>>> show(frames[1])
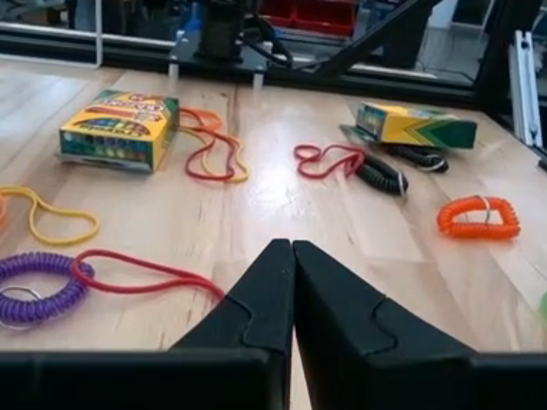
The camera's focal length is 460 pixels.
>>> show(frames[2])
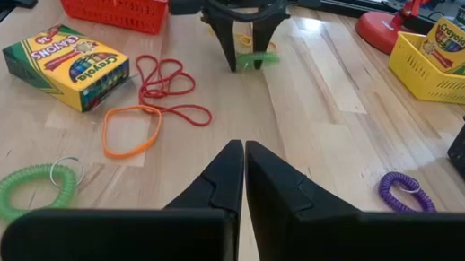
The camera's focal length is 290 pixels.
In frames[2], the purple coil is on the right.
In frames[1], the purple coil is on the left.
